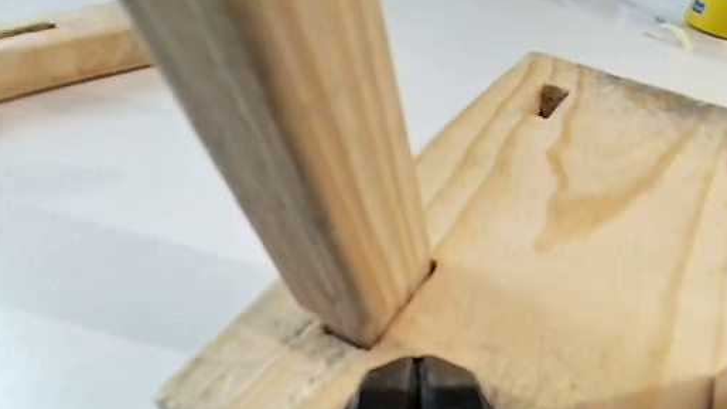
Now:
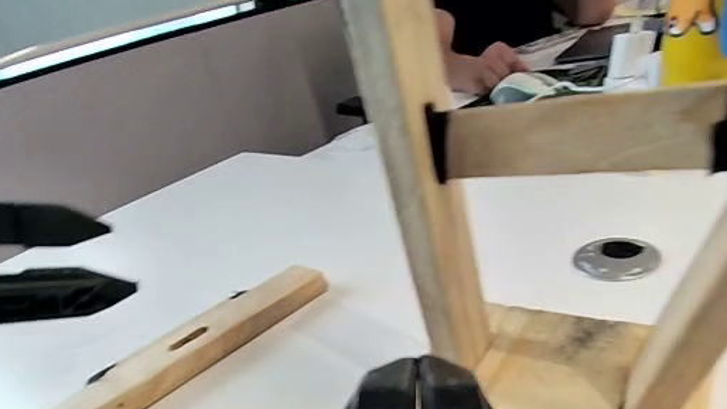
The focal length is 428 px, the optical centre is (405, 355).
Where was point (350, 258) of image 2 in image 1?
out of view
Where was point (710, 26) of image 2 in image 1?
out of view
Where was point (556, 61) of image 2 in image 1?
out of view
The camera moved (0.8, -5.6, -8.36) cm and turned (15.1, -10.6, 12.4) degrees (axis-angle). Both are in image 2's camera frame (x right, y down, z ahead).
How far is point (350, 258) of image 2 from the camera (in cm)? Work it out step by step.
Same point in image 1: out of view, so can't triangulate
Depth by eye ≈ 40.9 cm
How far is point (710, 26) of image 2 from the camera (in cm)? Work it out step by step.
Same point in image 1: out of view, so can't triangulate
Depth by eye ≈ 37.0 cm
